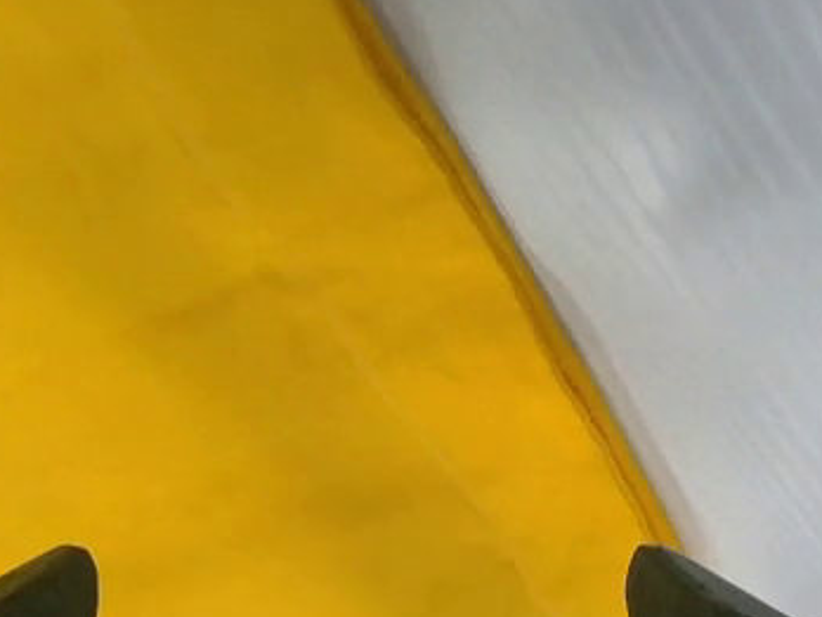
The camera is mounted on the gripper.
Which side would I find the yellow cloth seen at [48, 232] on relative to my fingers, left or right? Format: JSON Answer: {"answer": "left"}
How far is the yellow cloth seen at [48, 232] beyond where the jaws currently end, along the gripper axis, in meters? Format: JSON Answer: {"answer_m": 0.091}
